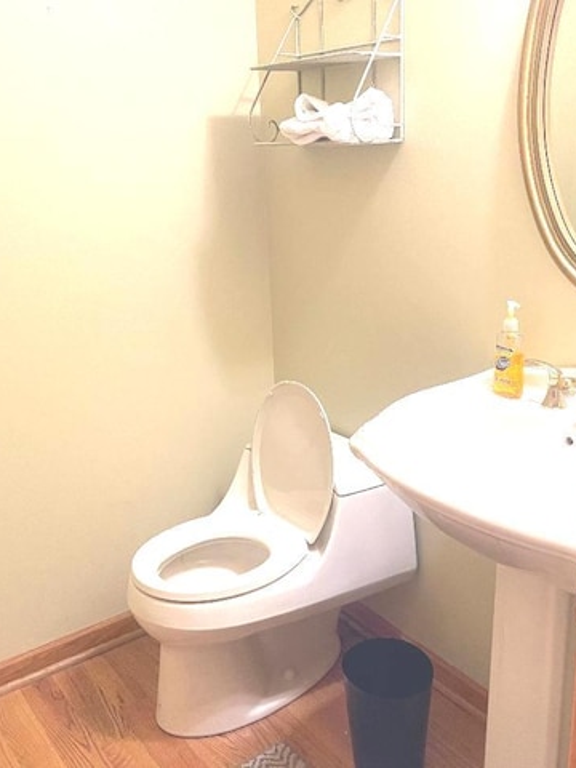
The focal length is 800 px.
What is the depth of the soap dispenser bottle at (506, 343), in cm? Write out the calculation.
Edges: (515, 300), (505, 398)
True size ≈ 18.5 cm
Apparent size = √((515 - 505)² + (398 - 300)²) = 99 px
Distance from the camera = focal length × true size / apparent size = 800 × 18.5 / 99 = 149.5 cm
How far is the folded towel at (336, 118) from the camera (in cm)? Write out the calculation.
Edges: (279, 123), (395, 118)
True size ≈ 24.5 cm
Apparent size = √((395 - 279)² + (123 - 118)²) = 116 px
Distance from the camera = focal length × true size / apparent size = 800 × 24.5 / 116 = 169.0 cm
